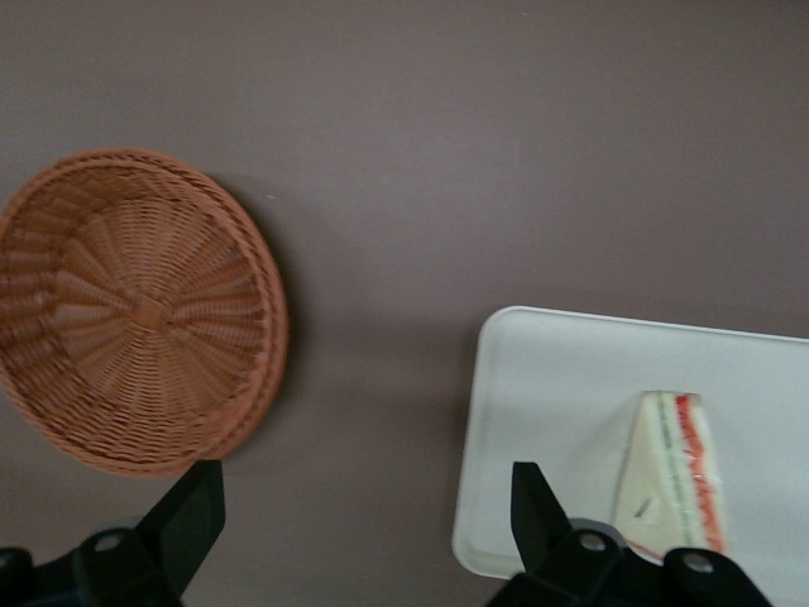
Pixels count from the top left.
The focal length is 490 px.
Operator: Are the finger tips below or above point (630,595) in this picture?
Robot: Above.
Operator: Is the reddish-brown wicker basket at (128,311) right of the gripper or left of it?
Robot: Left.
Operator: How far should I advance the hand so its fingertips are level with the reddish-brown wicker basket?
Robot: 31.4 cm.
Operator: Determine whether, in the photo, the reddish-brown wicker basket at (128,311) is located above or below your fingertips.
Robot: Above.
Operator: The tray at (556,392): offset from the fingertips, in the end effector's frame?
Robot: 15.0 cm right, 7.0 cm down, 27.7 cm forward.
